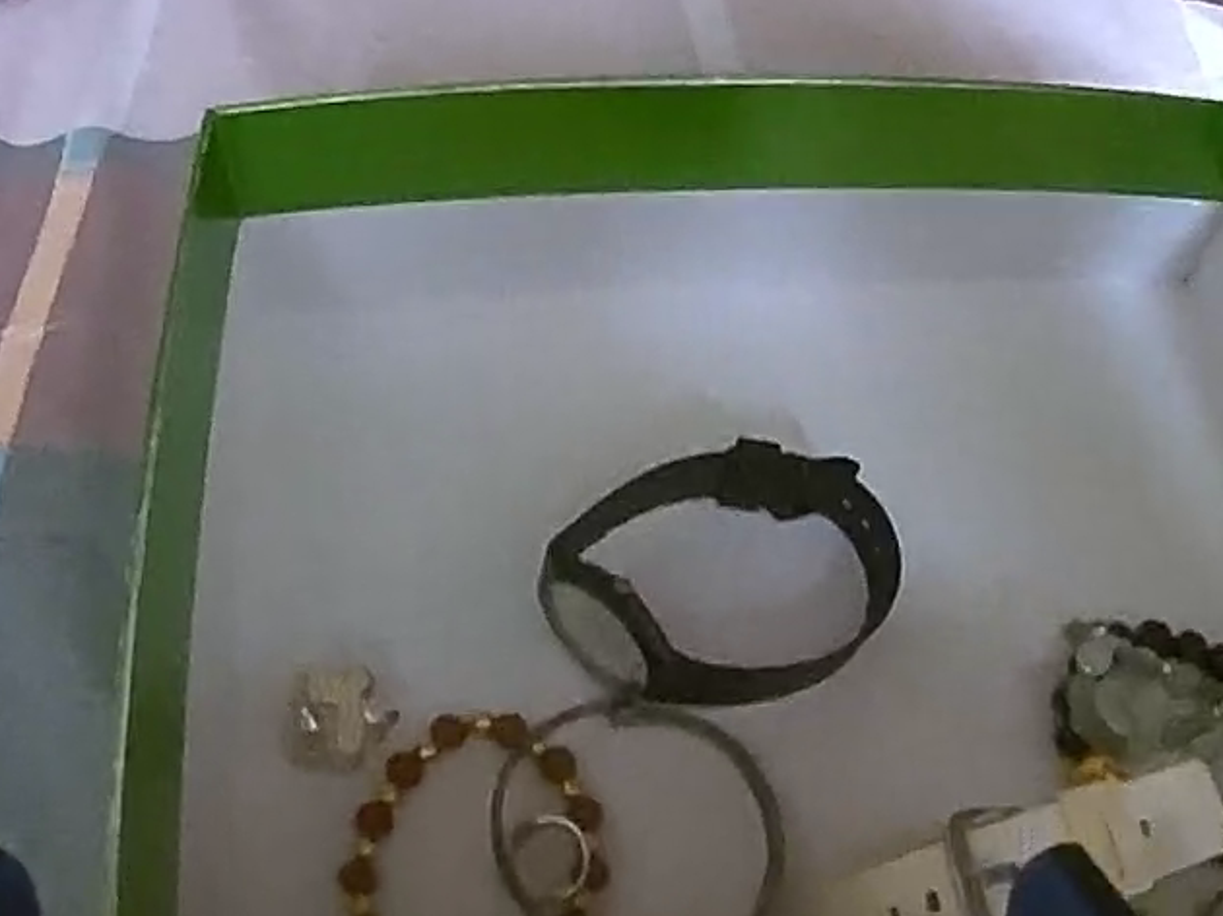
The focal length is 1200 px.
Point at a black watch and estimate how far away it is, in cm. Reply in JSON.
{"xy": [750, 478], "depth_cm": 26.4}
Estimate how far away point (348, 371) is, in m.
0.299
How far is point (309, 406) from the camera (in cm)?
29.4
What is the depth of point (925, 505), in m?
0.277
